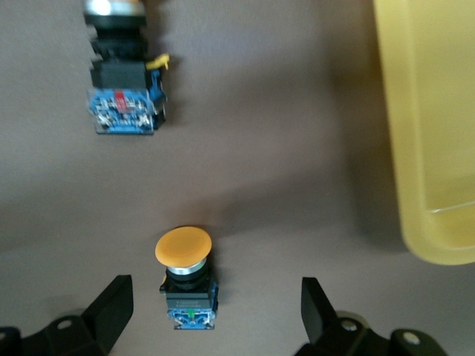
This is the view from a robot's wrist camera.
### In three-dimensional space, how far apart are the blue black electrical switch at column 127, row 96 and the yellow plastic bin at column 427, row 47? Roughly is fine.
0.17 metres

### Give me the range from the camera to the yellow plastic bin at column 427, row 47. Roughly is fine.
0.16 metres

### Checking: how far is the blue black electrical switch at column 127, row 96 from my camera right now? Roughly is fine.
0.15 metres

